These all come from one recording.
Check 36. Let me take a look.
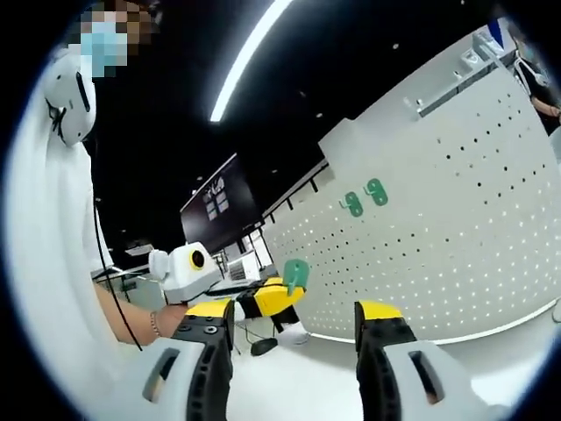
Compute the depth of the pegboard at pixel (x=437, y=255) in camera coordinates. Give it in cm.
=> 20.8cm
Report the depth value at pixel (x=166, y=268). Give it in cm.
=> 17.3cm
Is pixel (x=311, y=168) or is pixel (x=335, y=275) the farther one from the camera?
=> pixel (x=311, y=168)
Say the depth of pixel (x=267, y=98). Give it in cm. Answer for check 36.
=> 209.0cm
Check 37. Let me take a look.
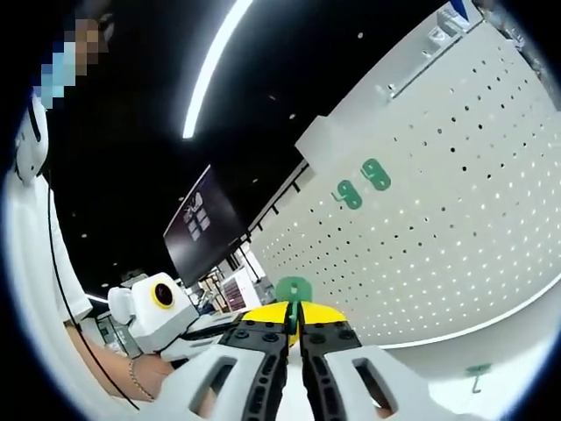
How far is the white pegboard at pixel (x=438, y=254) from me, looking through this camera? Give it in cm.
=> 18.5cm
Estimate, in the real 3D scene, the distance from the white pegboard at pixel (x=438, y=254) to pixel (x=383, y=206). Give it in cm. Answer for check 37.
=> 10.5cm
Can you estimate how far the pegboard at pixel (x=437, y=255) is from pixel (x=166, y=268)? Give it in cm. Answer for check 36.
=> 36.5cm
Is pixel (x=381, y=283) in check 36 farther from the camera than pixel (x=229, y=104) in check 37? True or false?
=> false
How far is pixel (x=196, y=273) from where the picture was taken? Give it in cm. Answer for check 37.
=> 79.8cm
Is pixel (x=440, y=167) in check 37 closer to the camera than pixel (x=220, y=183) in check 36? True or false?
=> true
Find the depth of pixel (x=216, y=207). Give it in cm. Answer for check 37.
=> 70.2cm
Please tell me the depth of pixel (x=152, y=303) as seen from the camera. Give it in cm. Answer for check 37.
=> 11.1cm
